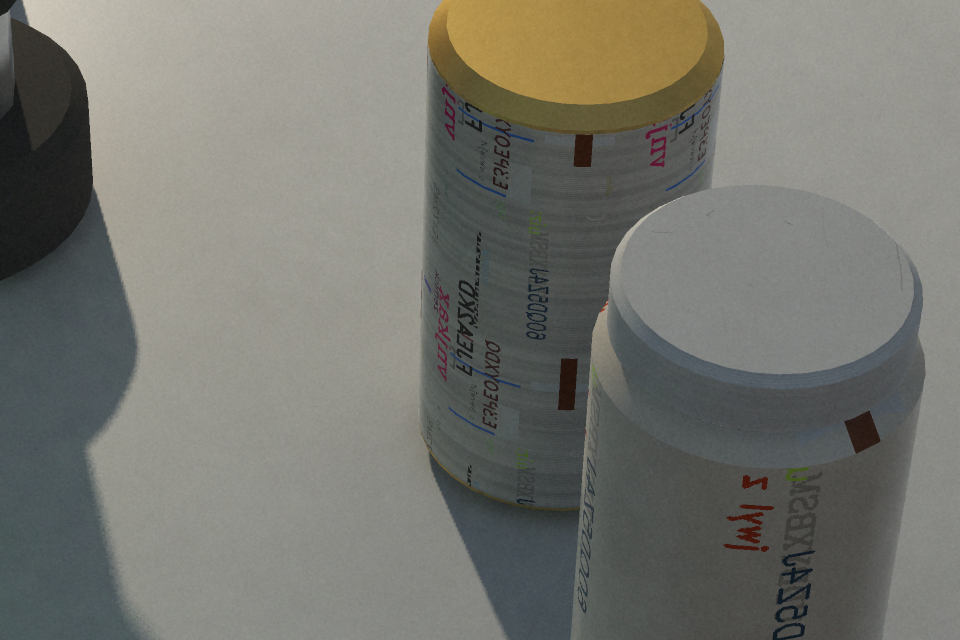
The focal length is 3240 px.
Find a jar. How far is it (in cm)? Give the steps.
Location: (748, 423)
Endpoints: (587, 406), (915, 430)
Span in pixels = sqrt((915 - 587)**2 + (430 - 406)**2) = 329 px
True span ~ 6.5 cm
Distance from the camera = focal length * true span / span in pixels = 3240 * 6.5 / 329 = 64.0 cm
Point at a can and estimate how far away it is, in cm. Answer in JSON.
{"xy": [544, 214], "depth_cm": 71.2}
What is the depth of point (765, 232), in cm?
63.9
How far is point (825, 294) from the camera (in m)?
0.625
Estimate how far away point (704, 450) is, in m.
0.619
